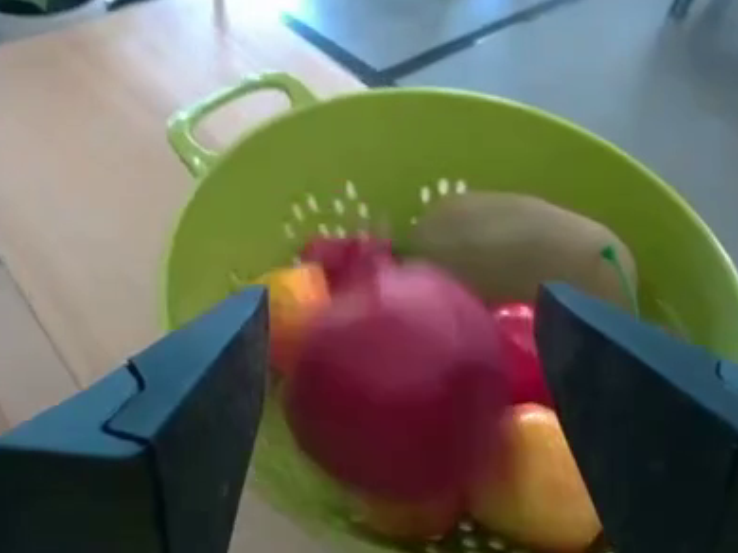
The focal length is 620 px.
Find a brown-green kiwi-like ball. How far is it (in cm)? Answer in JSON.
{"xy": [513, 235], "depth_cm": 17.9}
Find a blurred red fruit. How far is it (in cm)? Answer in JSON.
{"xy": [400, 375], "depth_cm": 12.1}
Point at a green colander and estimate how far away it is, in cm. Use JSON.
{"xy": [665, 281], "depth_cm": 18.6}
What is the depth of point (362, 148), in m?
0.216
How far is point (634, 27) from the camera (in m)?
2.571
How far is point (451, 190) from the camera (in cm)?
22.6
